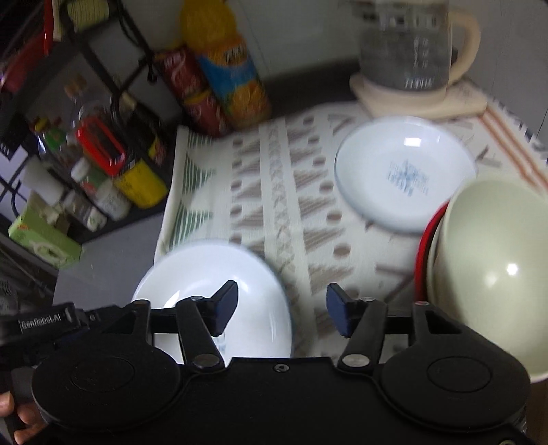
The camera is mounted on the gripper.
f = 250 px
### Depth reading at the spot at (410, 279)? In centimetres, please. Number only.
22.1

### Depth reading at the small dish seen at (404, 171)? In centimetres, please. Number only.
27.9

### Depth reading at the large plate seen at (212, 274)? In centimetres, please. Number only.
27.3

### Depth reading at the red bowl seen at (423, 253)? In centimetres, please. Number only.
15.5

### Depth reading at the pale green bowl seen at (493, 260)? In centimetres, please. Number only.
16.9

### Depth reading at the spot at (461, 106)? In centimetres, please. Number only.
28.2

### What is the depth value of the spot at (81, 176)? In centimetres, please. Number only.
30.9

